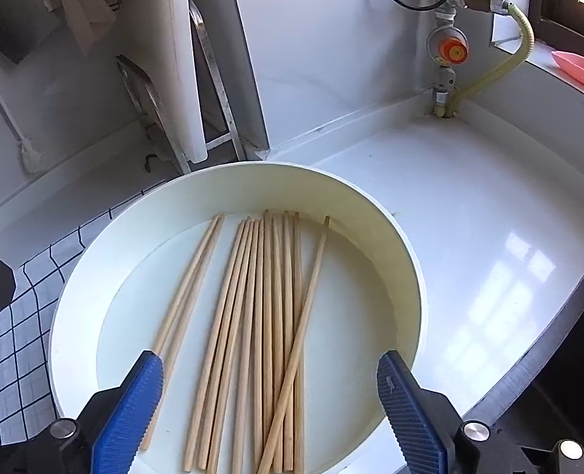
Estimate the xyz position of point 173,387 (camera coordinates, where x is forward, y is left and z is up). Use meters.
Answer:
(0.254, 0.094, -0.118)

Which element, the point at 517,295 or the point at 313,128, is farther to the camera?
the point at 313,128

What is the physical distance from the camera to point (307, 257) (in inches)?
12.77

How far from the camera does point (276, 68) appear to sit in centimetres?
35.5

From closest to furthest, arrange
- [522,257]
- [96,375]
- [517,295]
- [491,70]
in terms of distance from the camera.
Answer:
[96,375]
[517,295]
[522,257]
[491,70]

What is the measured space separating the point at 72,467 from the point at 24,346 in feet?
1.26

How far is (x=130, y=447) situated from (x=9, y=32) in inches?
21.29

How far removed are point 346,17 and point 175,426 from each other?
1.454 ft

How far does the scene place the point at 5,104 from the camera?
38.6 centimetres

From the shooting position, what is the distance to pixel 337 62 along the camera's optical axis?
0.39 metres

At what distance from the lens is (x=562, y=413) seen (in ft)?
1.19

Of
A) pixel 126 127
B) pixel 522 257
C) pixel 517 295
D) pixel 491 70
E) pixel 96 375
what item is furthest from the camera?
pixel 126 127

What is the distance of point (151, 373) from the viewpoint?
98 millimetres

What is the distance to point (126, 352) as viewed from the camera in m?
0.28

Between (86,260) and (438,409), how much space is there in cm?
30.9

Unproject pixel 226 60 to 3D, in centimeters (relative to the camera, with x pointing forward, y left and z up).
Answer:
(35.5, 6.9, 19.6)

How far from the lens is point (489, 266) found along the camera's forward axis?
1.066 feet

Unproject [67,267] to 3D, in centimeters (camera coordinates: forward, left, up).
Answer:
(38.2, 27.9, -3.2)

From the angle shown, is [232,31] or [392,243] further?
[232,31]

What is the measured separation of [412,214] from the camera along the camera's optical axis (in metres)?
0.38

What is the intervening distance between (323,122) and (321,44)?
0.339ft

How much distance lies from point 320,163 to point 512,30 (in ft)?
1.22
